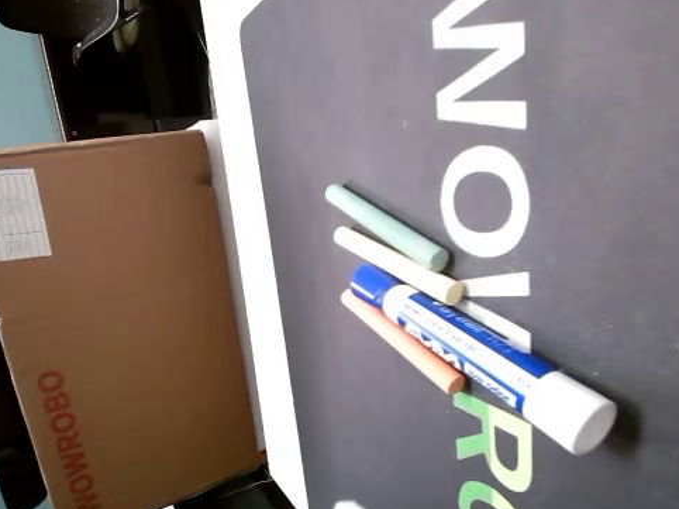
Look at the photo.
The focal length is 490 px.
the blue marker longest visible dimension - 11.5 centimeters
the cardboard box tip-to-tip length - 38.7 centimeters
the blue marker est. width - 1.7 centimeters
